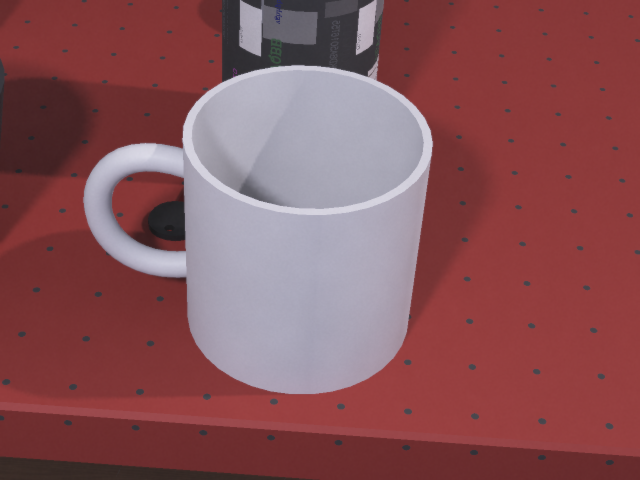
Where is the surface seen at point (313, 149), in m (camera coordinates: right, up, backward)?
(-0.002, 0.035, -0.468)

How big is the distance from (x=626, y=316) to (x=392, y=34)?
21.6 centimetres

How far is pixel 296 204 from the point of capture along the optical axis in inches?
19.15

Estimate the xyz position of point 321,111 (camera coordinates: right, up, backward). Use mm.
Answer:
(1, 48, -456)

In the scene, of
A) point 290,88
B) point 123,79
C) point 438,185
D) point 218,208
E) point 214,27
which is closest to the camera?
point 218,208

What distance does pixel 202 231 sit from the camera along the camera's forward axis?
1.349 feet

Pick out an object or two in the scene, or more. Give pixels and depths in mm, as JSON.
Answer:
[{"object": "mug", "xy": [282, 262], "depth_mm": 398}]

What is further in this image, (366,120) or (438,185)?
(438,185)

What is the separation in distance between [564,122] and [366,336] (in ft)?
0.644

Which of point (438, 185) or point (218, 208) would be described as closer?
point (218, 208)

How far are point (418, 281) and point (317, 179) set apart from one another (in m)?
0.058

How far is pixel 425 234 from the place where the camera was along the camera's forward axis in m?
0.509

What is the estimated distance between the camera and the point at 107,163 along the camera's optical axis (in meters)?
0.424

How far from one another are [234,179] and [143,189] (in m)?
0.071

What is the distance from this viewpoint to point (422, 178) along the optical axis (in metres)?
0.405

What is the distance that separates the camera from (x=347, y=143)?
18.21 inches

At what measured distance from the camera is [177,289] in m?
0.476

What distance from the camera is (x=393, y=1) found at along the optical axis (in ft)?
2.133
